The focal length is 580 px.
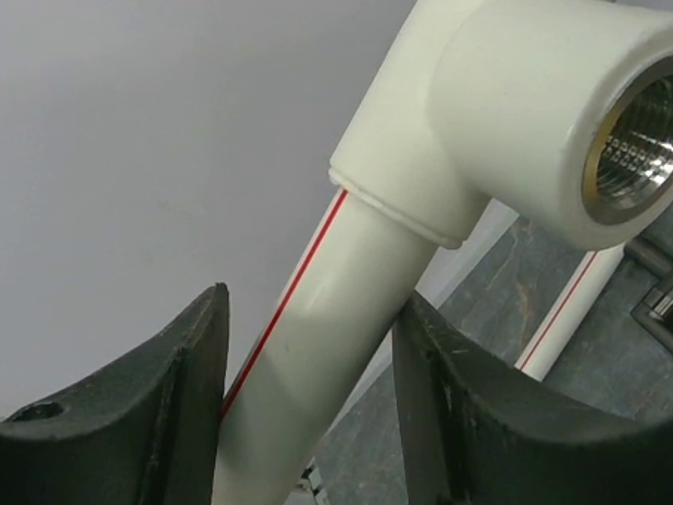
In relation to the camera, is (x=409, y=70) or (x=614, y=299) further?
(x=614, y=299)

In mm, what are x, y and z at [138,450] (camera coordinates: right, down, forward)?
(-24, 24, 71)

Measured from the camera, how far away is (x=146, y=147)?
46.3cm

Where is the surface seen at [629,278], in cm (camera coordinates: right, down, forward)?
(23.8, 2.1, 47.9)

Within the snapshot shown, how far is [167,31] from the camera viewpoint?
0.416m

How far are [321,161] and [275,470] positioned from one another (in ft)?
1.344

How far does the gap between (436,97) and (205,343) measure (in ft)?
0.211

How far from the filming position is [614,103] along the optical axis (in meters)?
0.091

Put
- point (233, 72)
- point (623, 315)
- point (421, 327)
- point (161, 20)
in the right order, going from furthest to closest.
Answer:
point (623, 315) → point (233, 72) → point (161, 20) → point (421, 327)

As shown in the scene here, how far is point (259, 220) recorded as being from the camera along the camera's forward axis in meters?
0.538

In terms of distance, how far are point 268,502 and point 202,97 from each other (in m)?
0.376

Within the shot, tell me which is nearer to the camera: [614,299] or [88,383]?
[88,383]

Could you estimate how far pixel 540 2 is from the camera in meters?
0.103

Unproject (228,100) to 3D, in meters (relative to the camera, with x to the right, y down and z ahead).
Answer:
(-0.087, -0.122, 0.461)

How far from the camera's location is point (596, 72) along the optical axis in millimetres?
89

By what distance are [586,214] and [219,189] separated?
1.421ft

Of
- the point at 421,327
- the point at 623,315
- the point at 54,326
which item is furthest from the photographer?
the point at 54,326

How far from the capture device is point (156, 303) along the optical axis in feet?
1.832

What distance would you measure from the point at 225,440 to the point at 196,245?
1.370 feet

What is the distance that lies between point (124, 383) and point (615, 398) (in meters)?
0.462

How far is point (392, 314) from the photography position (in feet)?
0.429

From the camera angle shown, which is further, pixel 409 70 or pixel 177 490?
pixel 409 70

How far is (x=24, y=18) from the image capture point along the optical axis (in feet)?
1.255
